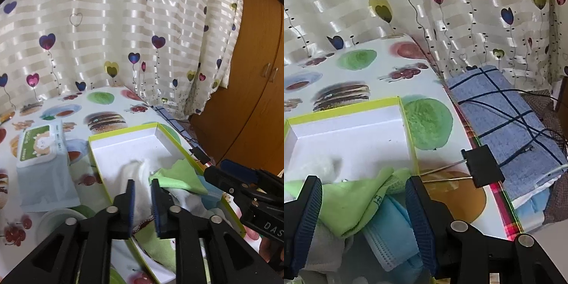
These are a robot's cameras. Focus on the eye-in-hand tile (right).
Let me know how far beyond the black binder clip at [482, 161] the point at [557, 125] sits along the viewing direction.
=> about 32.2 centimetres
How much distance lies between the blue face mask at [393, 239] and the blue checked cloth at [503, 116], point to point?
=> about 46.9 centimetres
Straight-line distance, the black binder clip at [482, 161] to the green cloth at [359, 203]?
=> about 14.1 centimetres
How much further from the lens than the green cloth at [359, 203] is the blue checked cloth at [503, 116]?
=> about 38.9 centimetres
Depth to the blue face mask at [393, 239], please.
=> about 13.7 centimetres
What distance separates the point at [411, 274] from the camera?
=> about 13.6 centimetres
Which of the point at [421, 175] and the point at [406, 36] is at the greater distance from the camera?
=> the point at [406, 36]
